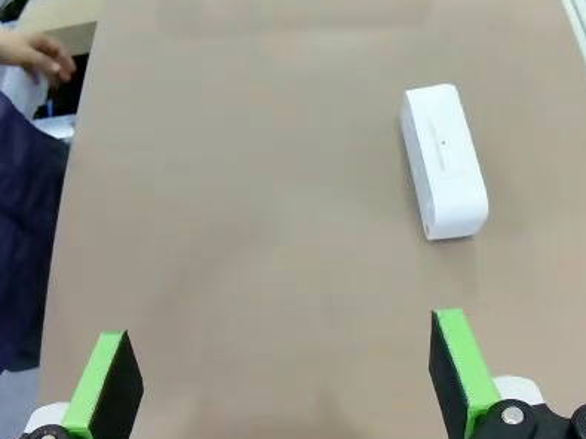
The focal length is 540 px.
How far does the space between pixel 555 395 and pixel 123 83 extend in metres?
0.556

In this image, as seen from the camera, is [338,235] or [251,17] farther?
[251,17]

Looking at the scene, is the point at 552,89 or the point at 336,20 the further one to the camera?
the point at 336,20

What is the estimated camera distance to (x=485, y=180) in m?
0.514

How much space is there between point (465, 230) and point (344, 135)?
0.523 feet

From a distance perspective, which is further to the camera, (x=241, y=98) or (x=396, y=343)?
(x=241, y=98)

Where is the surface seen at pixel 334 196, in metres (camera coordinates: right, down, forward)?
(0.040, -0.022, 0.519)

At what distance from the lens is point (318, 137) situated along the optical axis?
1.778 ft

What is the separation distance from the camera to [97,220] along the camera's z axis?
1.727 ft

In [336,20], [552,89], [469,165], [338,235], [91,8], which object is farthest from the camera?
[91,8]

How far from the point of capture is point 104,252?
51.3cm

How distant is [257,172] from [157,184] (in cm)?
10.3

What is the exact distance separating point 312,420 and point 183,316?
0.150 m

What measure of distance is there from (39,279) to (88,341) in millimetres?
189

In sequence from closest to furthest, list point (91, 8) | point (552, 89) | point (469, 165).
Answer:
point (469, 165) → point (552, 89) → point (91, 8)

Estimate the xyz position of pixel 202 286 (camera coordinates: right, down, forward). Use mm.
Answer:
(-84, 63, 495)

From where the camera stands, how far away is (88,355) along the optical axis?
1.567 feet

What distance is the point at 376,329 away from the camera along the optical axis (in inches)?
18.54

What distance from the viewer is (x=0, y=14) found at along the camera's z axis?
178.7 cm

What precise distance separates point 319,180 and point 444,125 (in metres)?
0.134

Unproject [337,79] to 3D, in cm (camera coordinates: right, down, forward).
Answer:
(4.8, -15.0, 56.6)

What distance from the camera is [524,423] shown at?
0.306 ft

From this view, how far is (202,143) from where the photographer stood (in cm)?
54.9
